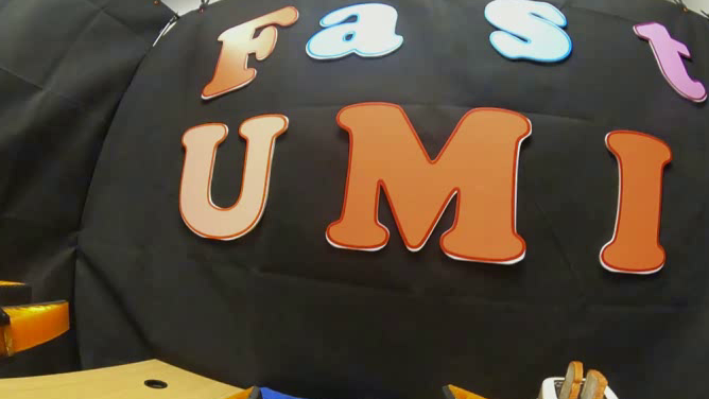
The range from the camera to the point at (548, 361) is 433 mm.
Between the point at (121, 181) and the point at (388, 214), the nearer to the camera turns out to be the point at (388, 214).
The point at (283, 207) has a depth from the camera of 619 mm.
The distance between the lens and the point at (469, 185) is 527 mm.
